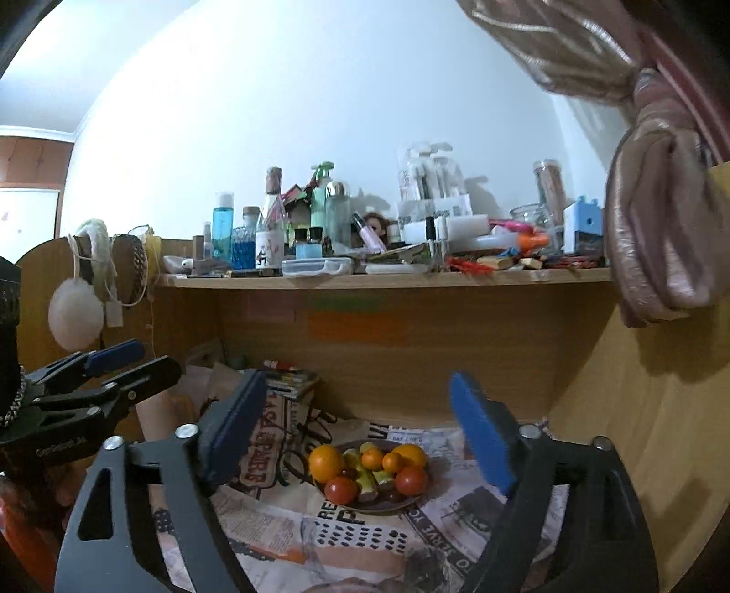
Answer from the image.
Which one is more distant from the lens: the spot at x=314, y=373 or the spot at x=426, y=337? the spot at x=314, y=373
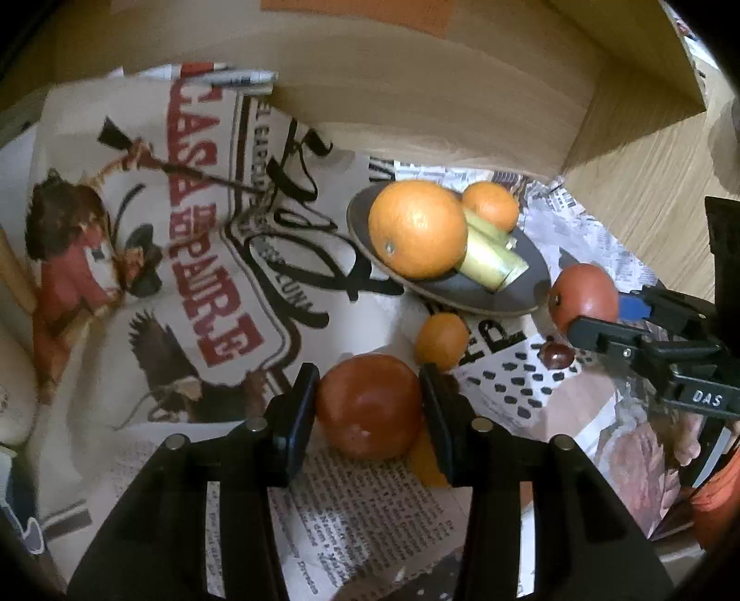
Which one is more distant from the lens: the spot at x=396, y=451 or the spot at x=342, y=155? the spot at x=342, y=155
